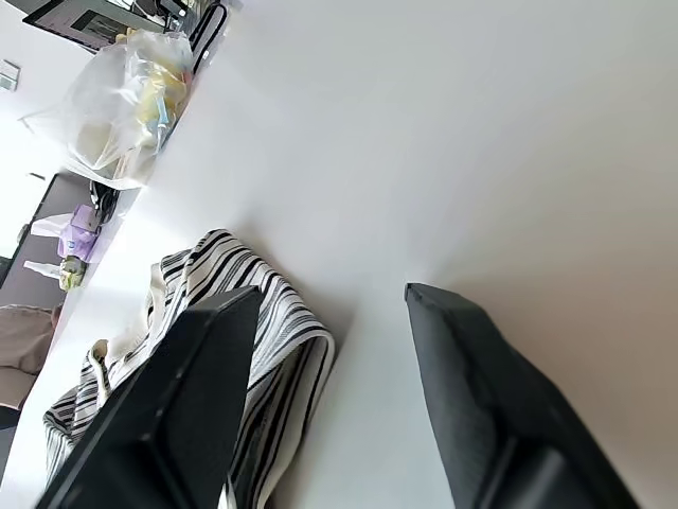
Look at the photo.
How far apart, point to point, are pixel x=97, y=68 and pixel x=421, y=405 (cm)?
63.4
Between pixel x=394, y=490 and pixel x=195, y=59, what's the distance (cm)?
60.2
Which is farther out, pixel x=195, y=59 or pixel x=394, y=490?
pixel x=195, y=59
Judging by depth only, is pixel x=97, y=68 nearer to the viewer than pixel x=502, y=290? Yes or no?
no
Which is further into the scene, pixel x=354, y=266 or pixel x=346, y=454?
pixel x=354, y=266
